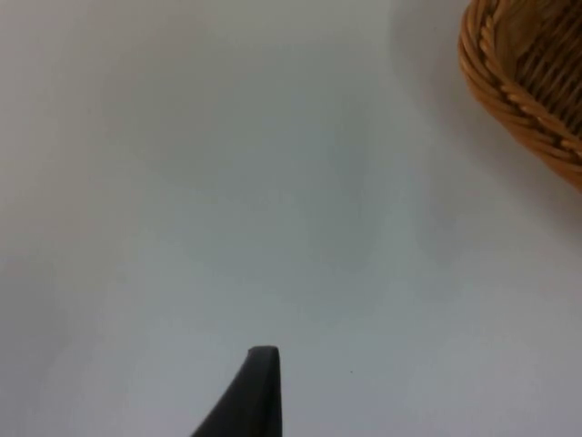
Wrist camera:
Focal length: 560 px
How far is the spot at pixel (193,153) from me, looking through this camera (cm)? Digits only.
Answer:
29.6
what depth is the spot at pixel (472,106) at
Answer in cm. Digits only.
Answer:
29.3
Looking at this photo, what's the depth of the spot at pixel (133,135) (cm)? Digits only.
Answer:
29.7
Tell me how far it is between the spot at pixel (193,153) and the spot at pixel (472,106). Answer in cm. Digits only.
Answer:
14.8
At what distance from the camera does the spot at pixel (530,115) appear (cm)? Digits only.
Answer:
22.9
